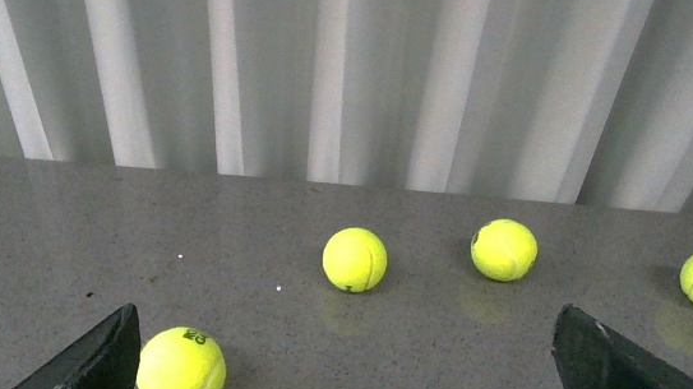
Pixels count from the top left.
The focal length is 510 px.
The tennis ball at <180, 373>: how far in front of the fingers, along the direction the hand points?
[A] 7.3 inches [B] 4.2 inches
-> [A]
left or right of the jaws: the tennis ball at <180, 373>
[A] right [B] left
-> [B]
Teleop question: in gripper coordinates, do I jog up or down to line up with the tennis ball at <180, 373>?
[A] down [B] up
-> [A]
